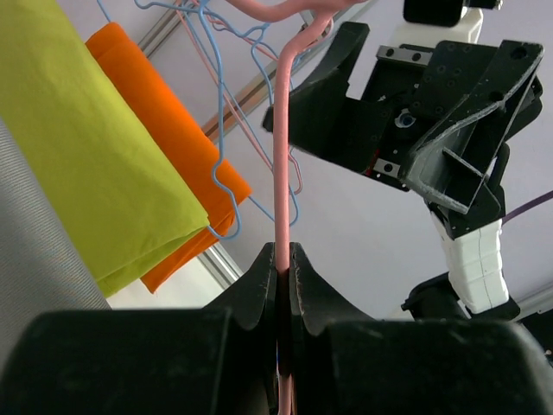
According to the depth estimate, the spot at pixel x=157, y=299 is 59.3cm from the camera.
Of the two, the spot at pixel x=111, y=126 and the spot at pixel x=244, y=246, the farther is the spot at pixel x=244, y=246.
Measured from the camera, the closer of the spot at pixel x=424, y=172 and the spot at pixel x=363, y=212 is the spot at pixel x=424, y=172.
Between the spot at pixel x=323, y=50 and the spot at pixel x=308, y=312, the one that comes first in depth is the spot at pixel x=308, y=312.
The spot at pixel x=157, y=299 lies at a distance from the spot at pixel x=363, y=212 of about 48.9cm.
